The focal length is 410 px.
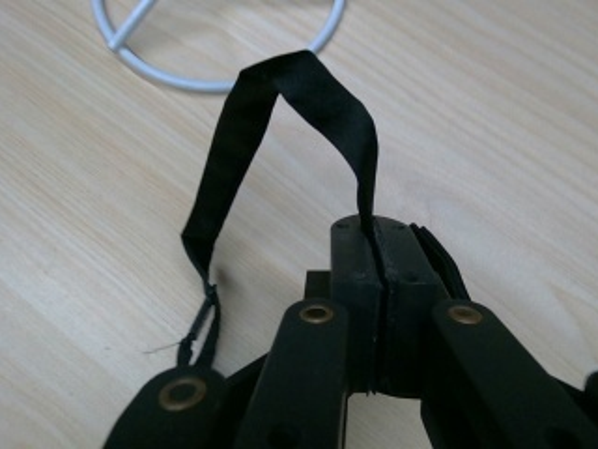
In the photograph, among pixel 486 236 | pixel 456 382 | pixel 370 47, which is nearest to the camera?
pixel 456 382

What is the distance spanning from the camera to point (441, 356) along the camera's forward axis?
66mm

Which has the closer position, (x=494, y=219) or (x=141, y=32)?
(x=494, y=219)

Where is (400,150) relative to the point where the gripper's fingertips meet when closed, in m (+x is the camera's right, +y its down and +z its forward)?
(0.033, -0.045, 0.088)

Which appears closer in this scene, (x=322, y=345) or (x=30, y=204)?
(x=322, y=345)

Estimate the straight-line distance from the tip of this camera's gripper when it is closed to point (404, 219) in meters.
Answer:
0.088

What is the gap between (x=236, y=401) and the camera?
0.208 ft

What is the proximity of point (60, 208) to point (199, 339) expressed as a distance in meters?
0.091

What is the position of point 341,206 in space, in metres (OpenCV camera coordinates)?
(0.021, -0.009, 0.194)

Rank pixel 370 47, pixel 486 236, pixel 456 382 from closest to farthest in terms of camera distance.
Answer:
pixel 456 382
pixel 486 236
pixel 370 47

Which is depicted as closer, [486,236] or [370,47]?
[486,236]

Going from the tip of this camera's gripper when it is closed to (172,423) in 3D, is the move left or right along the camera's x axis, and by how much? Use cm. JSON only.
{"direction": "left", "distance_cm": 3.4}

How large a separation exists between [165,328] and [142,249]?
0.038 metres

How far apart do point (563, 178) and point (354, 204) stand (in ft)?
0.352

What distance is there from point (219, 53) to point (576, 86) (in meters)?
0.190

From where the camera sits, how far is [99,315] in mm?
188

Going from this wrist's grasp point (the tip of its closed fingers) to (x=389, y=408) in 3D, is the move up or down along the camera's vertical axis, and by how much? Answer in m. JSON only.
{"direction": "down", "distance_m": 0.071}

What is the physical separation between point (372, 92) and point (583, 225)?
0.124m

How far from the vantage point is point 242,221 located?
0.195 metres

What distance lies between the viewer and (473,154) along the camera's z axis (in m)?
0.198

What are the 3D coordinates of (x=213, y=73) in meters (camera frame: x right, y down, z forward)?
(-0.043, -0.077, 0.212)

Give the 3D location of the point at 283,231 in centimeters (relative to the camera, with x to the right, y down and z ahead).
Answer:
(-0.7, 0.3, 19.3)

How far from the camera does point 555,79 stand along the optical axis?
0.206 meters

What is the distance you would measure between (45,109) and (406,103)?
18.2 centimetres

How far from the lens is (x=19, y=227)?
199mm

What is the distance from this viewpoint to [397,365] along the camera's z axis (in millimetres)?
81

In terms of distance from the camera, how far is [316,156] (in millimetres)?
200
